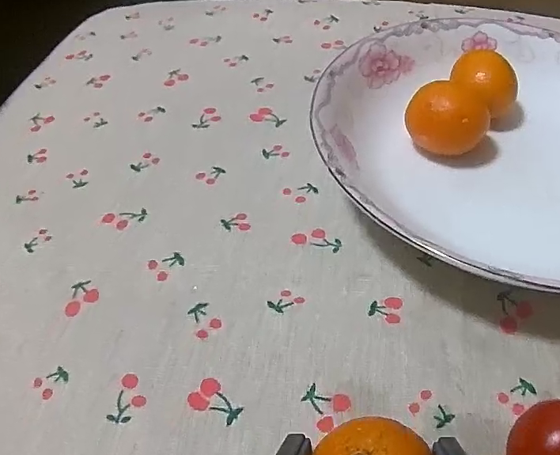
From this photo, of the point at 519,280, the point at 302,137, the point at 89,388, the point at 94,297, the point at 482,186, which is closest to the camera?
the point at 519,280

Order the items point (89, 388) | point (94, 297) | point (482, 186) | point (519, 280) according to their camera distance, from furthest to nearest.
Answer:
1. point (482, 186)
2. point (94, 297)
3. point (89, 388)
4. point (519, 280)

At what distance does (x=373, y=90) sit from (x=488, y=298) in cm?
11.7

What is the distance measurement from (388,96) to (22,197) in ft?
0.588

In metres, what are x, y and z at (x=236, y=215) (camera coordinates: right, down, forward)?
(-0.018, -0.005, 0.245)

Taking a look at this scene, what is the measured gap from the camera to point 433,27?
0.291 metres

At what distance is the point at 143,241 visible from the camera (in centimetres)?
23.8

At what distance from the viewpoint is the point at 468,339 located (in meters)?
0.197

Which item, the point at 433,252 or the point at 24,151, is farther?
the point at 24,151

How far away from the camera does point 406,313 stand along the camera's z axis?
206 millimetres

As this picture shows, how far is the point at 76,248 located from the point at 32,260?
0.020 meters

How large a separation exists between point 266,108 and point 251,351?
14.4 cm

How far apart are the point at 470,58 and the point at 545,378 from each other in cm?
15.5

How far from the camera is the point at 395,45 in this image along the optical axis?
28.4cm

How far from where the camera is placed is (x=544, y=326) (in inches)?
7.81

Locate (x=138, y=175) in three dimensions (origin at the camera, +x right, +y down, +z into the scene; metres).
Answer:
(-0.066, -0.025, 0.269)

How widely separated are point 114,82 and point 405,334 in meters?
0.226

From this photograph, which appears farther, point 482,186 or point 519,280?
point 482,186

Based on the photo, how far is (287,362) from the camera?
0.196 m

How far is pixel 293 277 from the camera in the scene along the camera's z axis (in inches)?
8.69

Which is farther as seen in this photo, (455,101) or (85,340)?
(455,101)

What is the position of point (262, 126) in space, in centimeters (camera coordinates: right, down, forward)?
(-0.9, -5.0, 29.0)

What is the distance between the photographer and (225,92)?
314 mm
